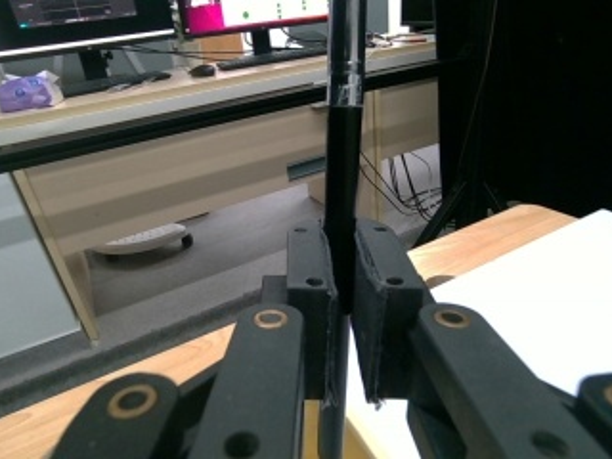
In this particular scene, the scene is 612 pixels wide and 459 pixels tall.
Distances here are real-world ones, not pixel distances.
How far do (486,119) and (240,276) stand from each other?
1.042 meters

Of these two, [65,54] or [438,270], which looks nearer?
[438,270]

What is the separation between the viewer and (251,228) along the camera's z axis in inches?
78.09

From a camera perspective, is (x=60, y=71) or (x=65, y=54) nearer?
(x=65, y=54)

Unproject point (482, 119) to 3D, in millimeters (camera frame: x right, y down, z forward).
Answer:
(568, -354, 1344)

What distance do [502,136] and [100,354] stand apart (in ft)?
4.957

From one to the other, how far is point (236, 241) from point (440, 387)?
185.1cm

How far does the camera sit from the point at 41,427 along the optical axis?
1.118 ft

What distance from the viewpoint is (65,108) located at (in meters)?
1.077

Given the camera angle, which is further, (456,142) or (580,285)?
(456,142)

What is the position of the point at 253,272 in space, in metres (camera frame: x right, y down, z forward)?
(-0.210, 0.171, 1.640)

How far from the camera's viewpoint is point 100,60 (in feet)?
4.929

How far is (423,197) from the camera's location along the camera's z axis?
194.7 cm

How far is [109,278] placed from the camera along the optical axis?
1.707 metres

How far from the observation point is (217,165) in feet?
4.457

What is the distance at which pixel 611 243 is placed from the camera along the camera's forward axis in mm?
469

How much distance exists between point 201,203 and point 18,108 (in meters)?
0.578
